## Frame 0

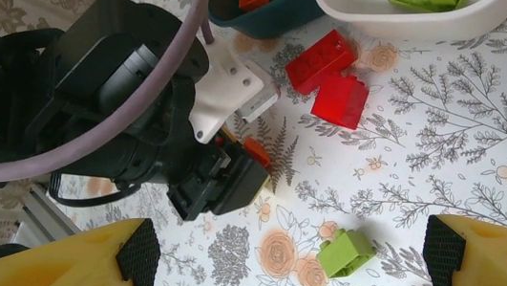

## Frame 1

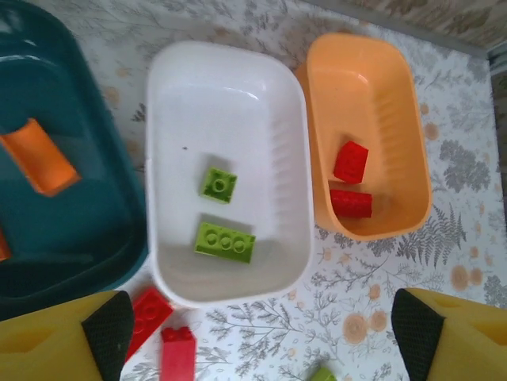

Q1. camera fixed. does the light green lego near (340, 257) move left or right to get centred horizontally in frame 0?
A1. left

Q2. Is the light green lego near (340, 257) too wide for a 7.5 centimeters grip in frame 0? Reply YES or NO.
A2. NO

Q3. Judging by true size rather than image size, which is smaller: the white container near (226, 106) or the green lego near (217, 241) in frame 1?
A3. green lego

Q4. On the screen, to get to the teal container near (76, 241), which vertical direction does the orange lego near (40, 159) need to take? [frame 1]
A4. down

